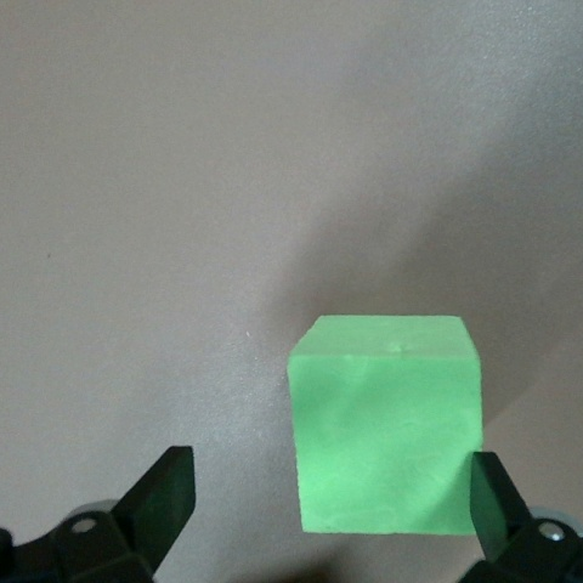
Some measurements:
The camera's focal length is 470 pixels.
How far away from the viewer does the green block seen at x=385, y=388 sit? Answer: The green block seen at x=385, y=388 sits about 5.7 in away.
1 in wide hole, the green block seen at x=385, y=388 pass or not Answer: no
